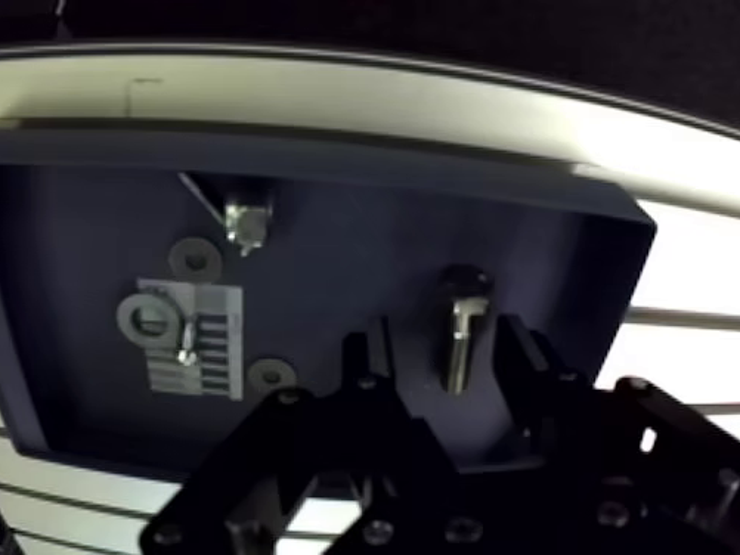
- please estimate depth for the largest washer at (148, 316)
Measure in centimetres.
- Depth: 18 centimeters.
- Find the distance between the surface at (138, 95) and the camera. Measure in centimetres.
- That's 15 centimeters.
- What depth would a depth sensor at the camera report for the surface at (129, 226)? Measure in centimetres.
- Approximately 17 centimeters.
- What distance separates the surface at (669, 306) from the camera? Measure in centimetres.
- 20 centimeters or so.
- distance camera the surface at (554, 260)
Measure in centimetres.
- Approximately 18 centimeters.
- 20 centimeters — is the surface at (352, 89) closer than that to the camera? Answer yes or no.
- yes
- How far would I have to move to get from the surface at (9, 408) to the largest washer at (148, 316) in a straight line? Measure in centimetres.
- approx 7 centimeters
